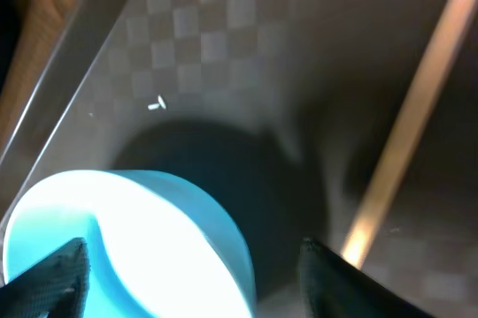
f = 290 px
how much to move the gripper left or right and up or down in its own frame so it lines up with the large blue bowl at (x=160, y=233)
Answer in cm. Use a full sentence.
Move the gripper 2.0 centimeters to the left and 2.6 centimeters down.
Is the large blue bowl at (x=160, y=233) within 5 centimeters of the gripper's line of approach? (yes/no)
yes
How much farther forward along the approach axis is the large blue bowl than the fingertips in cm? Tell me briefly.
About 4.7 centimeters along the axis.
